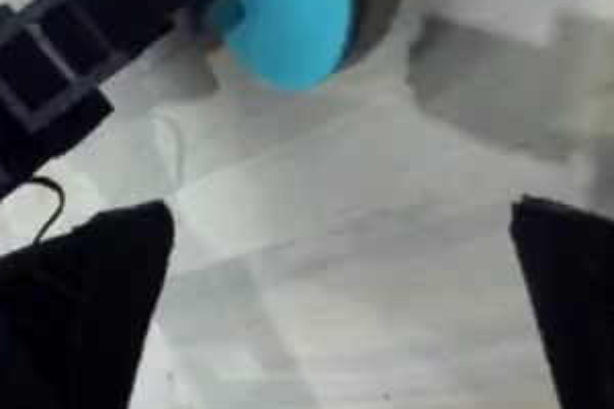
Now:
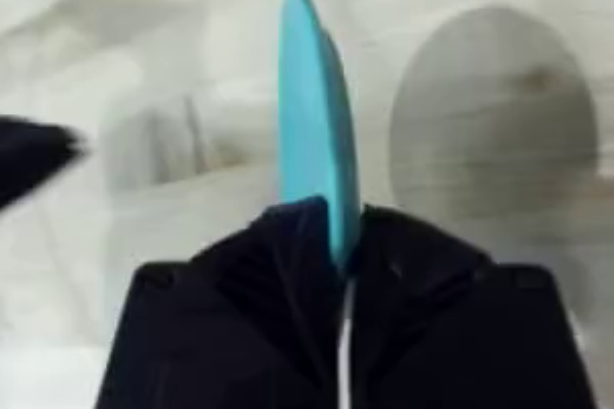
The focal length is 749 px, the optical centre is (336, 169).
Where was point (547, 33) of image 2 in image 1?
out of view
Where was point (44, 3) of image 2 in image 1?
out of view
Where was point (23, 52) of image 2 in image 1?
out of view
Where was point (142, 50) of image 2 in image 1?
out of view
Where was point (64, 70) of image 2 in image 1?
out of view
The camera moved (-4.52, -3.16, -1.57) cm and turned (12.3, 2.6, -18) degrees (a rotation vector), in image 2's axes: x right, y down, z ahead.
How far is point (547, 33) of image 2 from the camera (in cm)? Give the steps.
In image 1: out of view, so can't triangulate
Depth: about 29.5 cm
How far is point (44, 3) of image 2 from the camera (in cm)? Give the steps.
In image 1: out of view, so can't triangulate
Depth: about 50.8 cm
